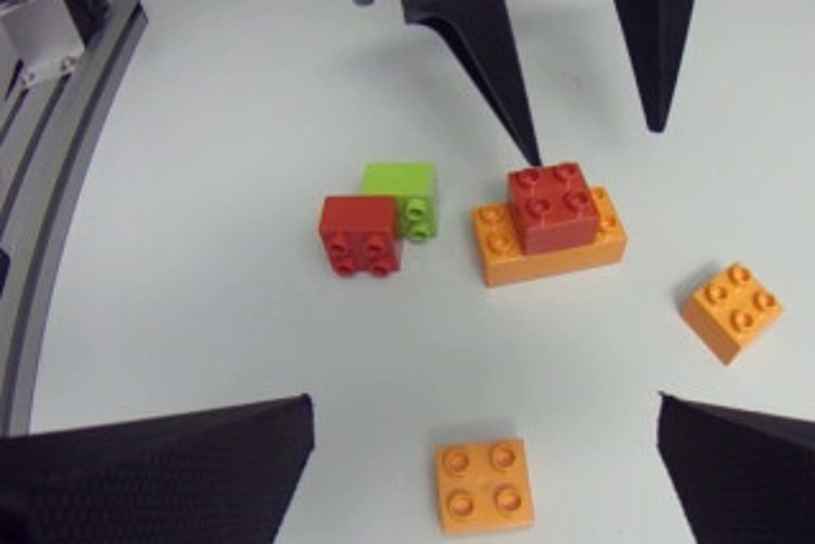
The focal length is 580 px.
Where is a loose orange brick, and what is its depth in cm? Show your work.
Position in the image: (484, 481)
Endpoints: (434, 491), (528, 482)
Size in the image = √((528 − 434)² + (491 − 482)²) = 94 px
Real size ≈ 3.2 cm
Depth = focal length × real size ÷ size in the image = 580 × 3.2 ÷ 94 = 19.7 cm
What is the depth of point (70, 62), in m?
0.303
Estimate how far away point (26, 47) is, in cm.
29.1
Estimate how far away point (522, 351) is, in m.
0.239
